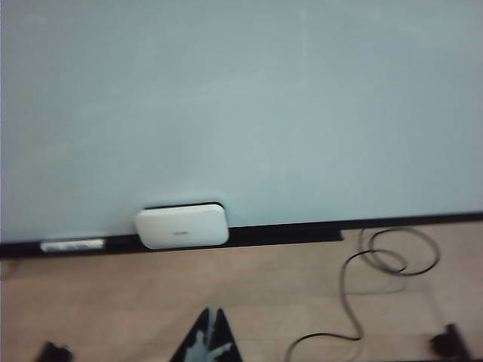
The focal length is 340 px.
1. sideways move needed to align with the large glossy white whiteboard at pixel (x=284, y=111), in inches?
Maybe 1.9 inches to the right.
2. How far must I push the gripper forward so the fingertips line up with the large glossy white whiteboard, in inches?
13.0 inches.
